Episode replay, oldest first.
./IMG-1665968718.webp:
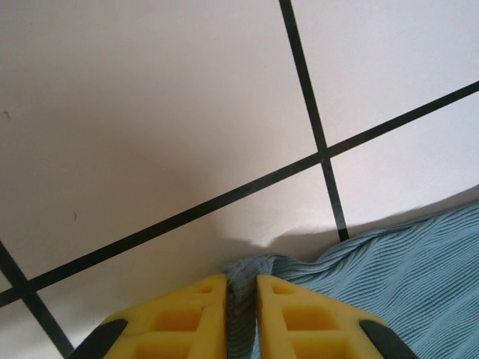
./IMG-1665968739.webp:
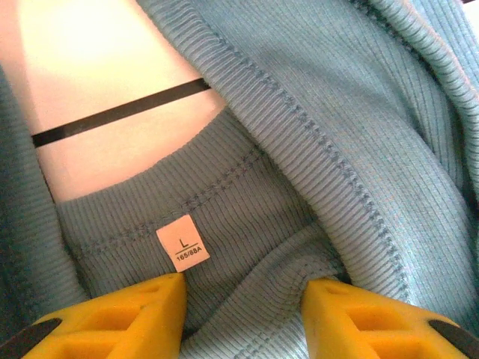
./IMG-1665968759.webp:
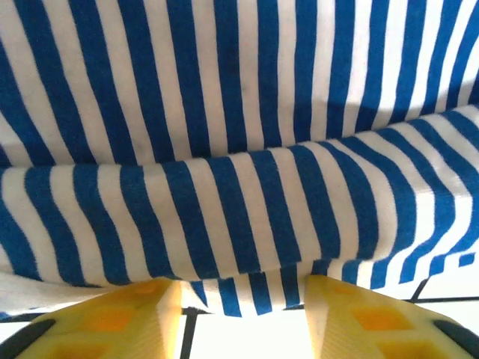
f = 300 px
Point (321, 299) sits 8 centimeters from the camera.
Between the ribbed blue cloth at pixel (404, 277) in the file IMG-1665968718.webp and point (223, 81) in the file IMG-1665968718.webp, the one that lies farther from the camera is the ribbed blue cloth at pixel (404, 277) in the file IMG-1665968718.webp.
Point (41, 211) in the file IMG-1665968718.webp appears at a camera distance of 8 centimeters.
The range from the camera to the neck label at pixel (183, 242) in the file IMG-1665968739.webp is 9 centimeters.
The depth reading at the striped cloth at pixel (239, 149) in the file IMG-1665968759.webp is 8 centimeters.
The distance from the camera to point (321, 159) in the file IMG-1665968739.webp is 8 centimeters.
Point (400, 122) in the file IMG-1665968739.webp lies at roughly 9 centimeters from the camera.
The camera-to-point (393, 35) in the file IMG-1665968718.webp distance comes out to 10 centimeters.
